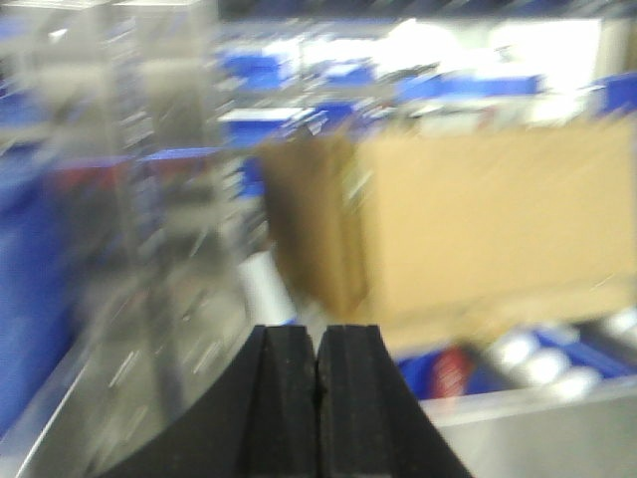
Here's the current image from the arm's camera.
How much distance separates the camera from the spot at x=381, y=266 (m)?
0.402
Okay, the spot at x=631, y=196 versus the spot at x=418, y=204: which one's closer to the camera?
spot at x=418, y=204
depth from camera for the spot at x=340, y=291
(Unit: m)
0.446
What's the range from the camera to the spot at x=287, y=392 (m)?
0.087
When you look at this photo, can you tell me which of the two, the spot at x=410, y=410 or the spot at x=481, y=282, is positioned farther away from the camera that took it?
spot at x=481, y=282
What's the as-the-crow-flies distance from the spot at x=481, y=282 to the spot at x=631, y=196 (m)?
0.173
